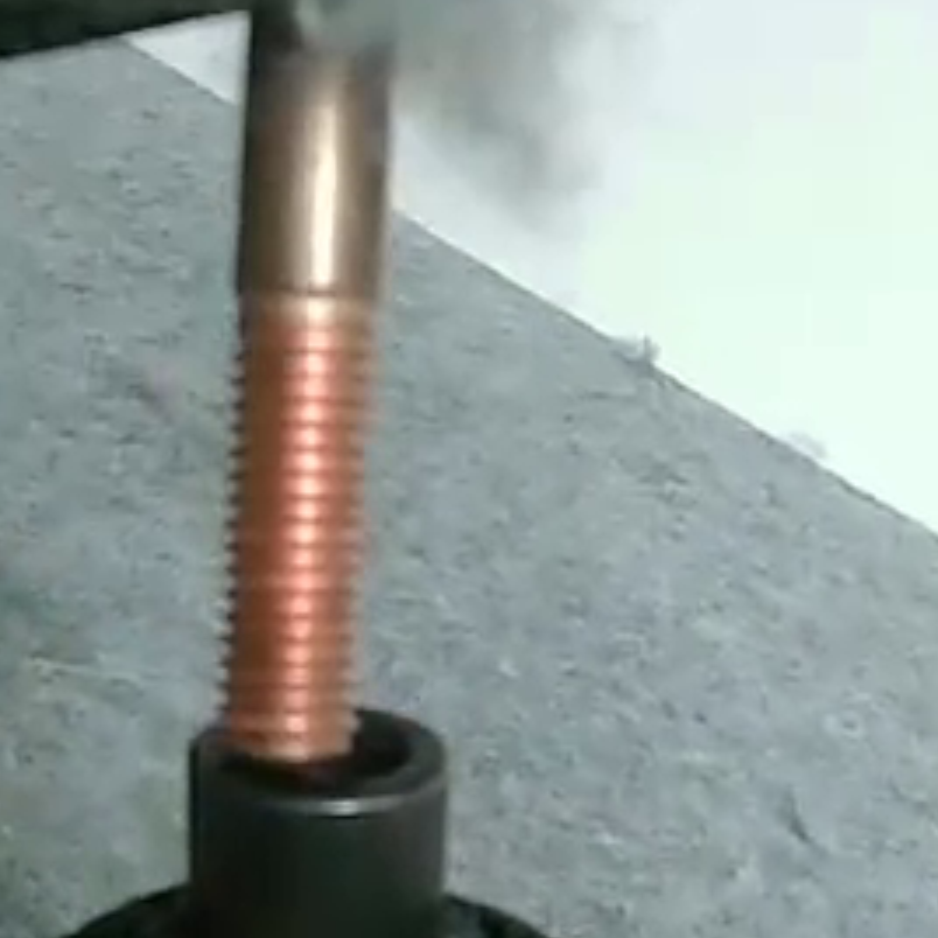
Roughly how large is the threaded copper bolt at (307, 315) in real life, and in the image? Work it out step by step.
Physical size ~ 4.9 cm
Opposite edges: (282, 760), (323, 44)
Size in the image = sqrt((323 - 282)**2 + (760 - 44)**2) = 717 px
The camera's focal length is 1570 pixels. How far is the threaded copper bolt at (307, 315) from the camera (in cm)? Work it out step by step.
Distance = focal length * physical size / size in the image = 1570 * 4.9 / 717 = 10.7 cm
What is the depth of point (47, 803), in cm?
27.7
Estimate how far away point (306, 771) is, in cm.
11.1
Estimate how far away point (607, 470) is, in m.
0.441
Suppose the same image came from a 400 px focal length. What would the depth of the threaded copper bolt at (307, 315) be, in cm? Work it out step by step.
Distance = focal length * physical size / size in the image = 400 * 4.9 / 717 = 2.7 cm
